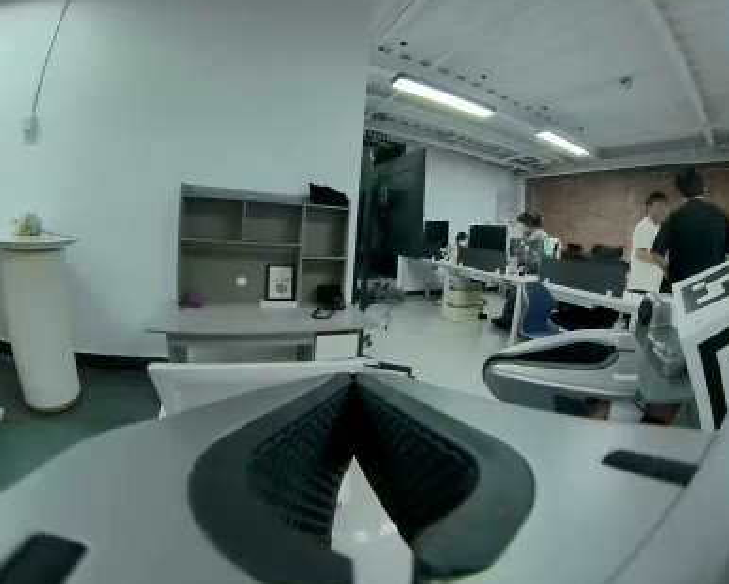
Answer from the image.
the spot at pixel 429,140 depth from viewpoint:
4.1 m
3D dist the spot at pixel 482,140 to the spot at pixel 365,10:
3.5 m
grey desk visible:
YES
